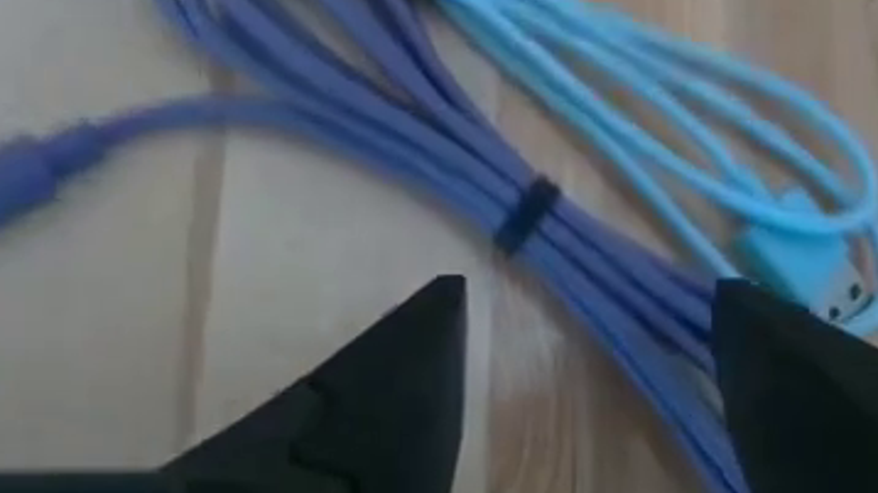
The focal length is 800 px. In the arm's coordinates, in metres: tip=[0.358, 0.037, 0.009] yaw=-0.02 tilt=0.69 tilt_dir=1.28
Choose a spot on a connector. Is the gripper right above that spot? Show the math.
Connector: at (6, 180)
Spot straight below the gripper: (550, 324)
Offset right in the image ≈ -0.083 m
Offset up in the image ≈ 0.018 m
Image right, in the arm's axes = (cos(yaw), sin(yaw)) = (cos(-0.02), sin(-0.02)) = (1.000, -0.020)
Image up, in the arm's axes = (-sin(yaw), cos(yaw)) = (0.020, 1.000)
Move = offset right * image right + offset up * image up = -0.083 * (1.000, -0.020) + 0.018 * (0.020, 1.000) = (-0.083, 0.020) m
New position = tip + move = (0.358, 0.037) + (-0.083, 0.020) = (0.275, 0.057) m
Distance to move = sqrt((-0.083)^2 + 0.020^2) = 0.085 m
Lined up (within 0.02 m)? 0.085 >= 0.02, so no
